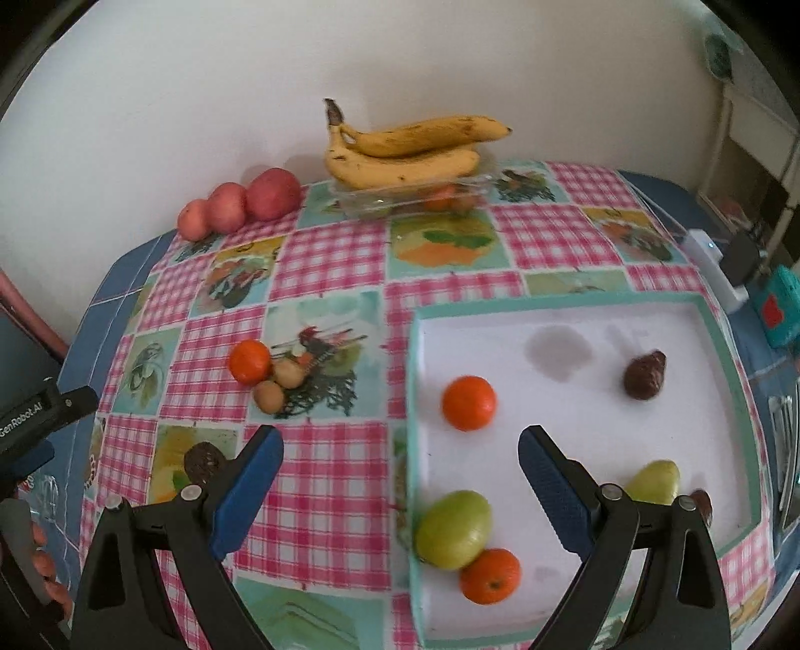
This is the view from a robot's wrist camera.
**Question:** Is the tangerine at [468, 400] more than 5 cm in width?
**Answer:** no

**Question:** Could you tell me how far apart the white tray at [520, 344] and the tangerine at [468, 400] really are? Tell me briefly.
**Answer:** That's roughly 7.6 cm.

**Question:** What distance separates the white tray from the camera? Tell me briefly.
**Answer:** Looks like 22.4 cm.

